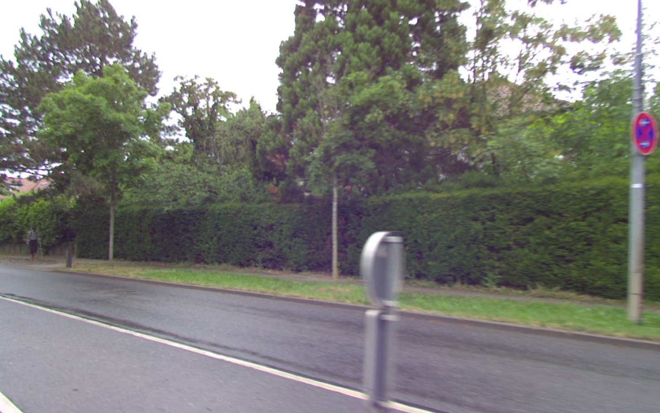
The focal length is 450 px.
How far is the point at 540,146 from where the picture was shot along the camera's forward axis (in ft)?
33.3

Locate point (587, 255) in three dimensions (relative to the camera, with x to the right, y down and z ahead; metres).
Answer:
(5.11, 0.95, 9.09)

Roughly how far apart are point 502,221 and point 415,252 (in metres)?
2.20

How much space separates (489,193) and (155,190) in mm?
10603

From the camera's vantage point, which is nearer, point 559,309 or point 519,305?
point 559,309

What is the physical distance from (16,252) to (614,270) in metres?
33.1

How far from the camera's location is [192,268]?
55.0 ft

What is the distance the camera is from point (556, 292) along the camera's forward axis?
923 centimetres

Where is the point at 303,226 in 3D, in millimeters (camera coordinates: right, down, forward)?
(-796, 595, 13586)

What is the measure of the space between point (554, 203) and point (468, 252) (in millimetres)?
2062

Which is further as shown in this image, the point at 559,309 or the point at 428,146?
the point at 428,146

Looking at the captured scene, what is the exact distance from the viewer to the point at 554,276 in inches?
371

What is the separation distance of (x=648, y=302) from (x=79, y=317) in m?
14.9

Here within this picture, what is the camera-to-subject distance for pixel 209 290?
421 inches

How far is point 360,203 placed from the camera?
1251 cm

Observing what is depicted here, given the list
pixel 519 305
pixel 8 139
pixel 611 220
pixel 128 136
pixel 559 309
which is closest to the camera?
pixel 559 309

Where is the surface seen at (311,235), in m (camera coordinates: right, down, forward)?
(-0.55, 0.86, 13.49)

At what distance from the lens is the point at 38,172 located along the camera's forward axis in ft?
67.2

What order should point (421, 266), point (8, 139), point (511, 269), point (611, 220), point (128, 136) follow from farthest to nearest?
point (8, 139), point (128, 136), point (421, 266), point (511, 269), point (611, 220)

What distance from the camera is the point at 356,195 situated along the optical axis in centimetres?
1237

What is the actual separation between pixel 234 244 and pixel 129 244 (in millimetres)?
6582

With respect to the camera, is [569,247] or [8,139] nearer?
[569,247]

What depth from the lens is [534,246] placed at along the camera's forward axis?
980 cm
